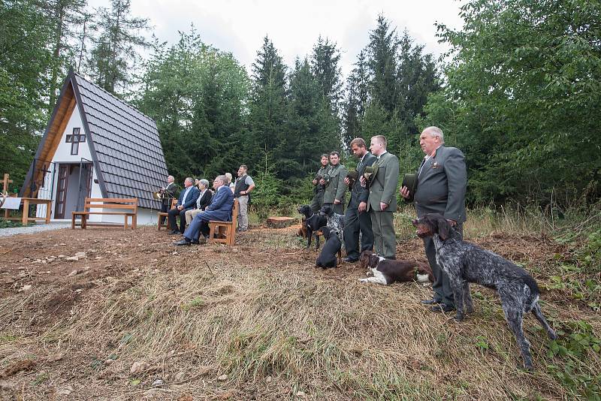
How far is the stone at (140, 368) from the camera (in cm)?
304.0
